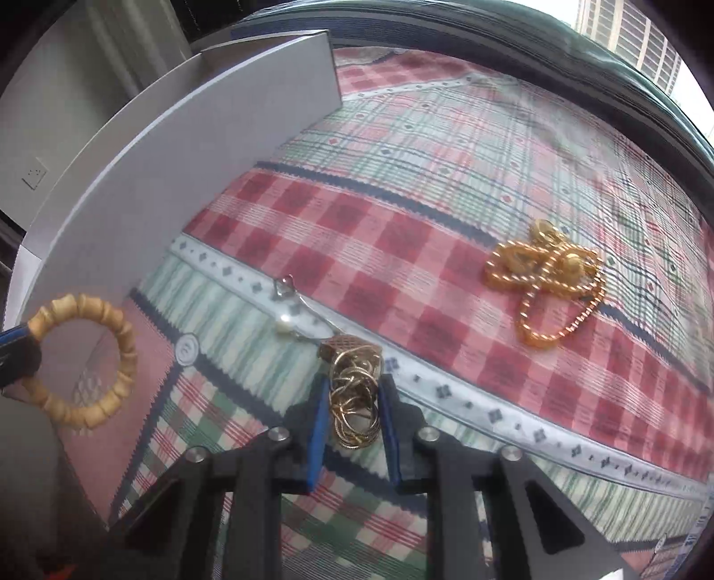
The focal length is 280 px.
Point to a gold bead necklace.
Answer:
(544, 277)

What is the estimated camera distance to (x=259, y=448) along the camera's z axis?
68 mm

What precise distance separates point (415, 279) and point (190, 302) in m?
0.156

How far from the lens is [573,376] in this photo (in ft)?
0.400

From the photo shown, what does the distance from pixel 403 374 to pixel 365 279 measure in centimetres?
5.9

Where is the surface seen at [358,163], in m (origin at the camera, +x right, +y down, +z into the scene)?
(0.005, -0.115, 0.198)

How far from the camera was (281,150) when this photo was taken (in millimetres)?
221

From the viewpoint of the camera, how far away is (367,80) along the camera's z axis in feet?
0.851

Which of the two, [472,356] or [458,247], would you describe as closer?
[472,356]

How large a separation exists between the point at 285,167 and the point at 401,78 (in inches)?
8.36

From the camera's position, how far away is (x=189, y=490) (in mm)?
48

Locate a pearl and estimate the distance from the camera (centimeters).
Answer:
(282, 329), 15.8 centimeters

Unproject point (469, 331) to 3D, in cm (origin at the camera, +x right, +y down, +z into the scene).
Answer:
(6.5, 1.3, 14.2)

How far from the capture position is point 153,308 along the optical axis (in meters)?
0.179

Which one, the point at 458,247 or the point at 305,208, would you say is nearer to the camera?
the point at 458,247

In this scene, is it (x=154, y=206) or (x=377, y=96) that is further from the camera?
(x=377, y=96)

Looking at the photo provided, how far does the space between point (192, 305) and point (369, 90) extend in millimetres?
298

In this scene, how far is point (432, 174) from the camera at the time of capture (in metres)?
0.185

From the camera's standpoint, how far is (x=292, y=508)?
12.1 centimetres
